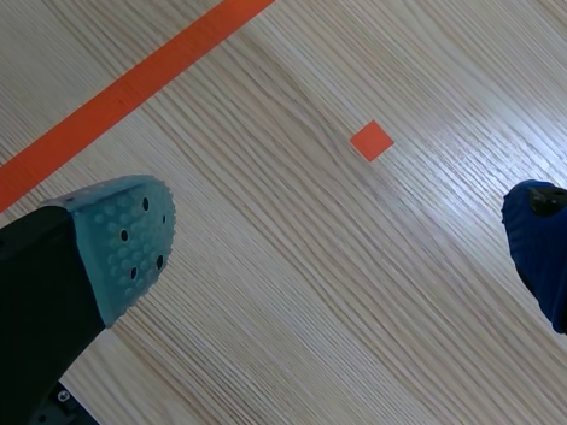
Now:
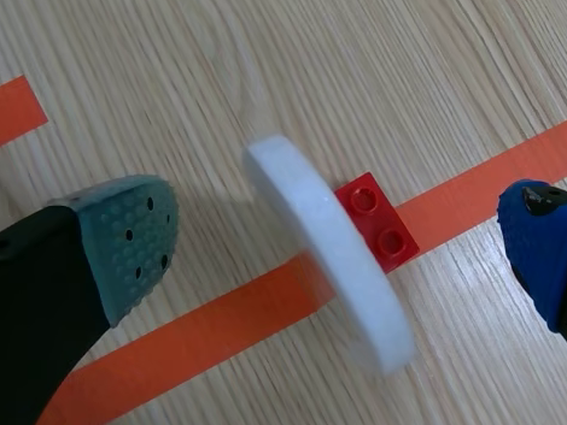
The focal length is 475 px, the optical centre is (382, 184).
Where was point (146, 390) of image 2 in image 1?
[260, 11]
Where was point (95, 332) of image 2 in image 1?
on the gripper
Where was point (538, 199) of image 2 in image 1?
on the gripper
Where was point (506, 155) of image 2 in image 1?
out of view
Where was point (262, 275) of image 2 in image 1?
out of view
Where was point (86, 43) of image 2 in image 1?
out of view
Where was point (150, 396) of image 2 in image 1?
[263, 14]
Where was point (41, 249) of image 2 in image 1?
on the gripper
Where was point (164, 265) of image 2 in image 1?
on the gripper
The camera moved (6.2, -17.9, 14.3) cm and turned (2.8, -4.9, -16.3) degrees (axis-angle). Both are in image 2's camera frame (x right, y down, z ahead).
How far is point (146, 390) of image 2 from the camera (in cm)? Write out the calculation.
In image 1: (260, 11)
Lens distortion: small
Without the rotation = (260, 11) rotated by (-2.8, 4.9, 16.3) degrees = (352, 18)
Shift in y = 18 - 390 = -372 px
Pixels from centre = 18 - 184 = -166 px
Depth = (focal length · move down - pixels from centre · move ahead) / shift = (475 · (-17.9) - (-166) · 14.3) / (-372) = (-8502.5 - (-2373.8)) / (-372) = -6128.7 / (-372) = 16.5 cm
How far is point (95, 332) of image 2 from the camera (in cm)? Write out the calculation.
In image 1: it moves with the camera, so can't triangulate
Estimated depth ≈ 9.7 cm
